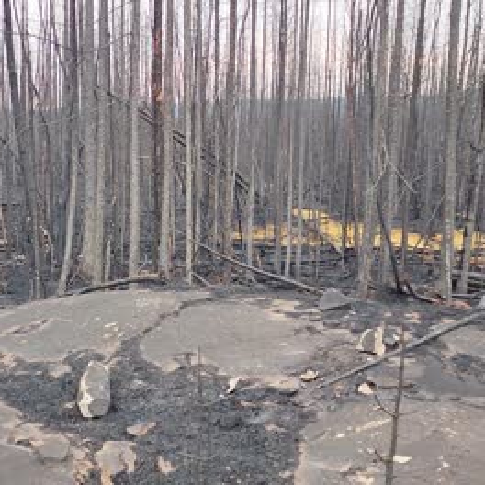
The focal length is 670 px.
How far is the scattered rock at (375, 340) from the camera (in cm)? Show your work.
Endpoints: (357, 340), (398, 340)
Actual span: about 28.2 cm
Span in the image = 398 - 357 = 41 px
Depth = focal length * actual span / span in the image = 670 * 28.2 / 41 = 460.8 cm
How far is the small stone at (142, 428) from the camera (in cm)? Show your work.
Endpoints: (127, 433), (156, 422)
Actual span: about 18.5 cm
Span in the image = sqrt((156 - 127)^2 + (433 - 422)^2) = 31 px
Depth = focal length * actual span / span in the image = 670 * 18.5 / 31 = 399.8 cm
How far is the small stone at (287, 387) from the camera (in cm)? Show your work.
Endpoints: (271, 384), (300, 387)
Actual span: about 18.5 cm
Span in the image = sqrt((300 - 271)^2 + (387 - 384)^2) = 29 px
Depth = focal length * actual span / span in the image = 670 * 18.5 / 29 = 427.4 cm
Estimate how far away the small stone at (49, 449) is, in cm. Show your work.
Endpoints: (32, 445), (70, 445)
Actual span: about 21.3 cm
Span in the image = 70 - 32 = 38 px
Depth = focal length * actual span / span in the image = 670 * 21.3 / 38 = 375.6 cm
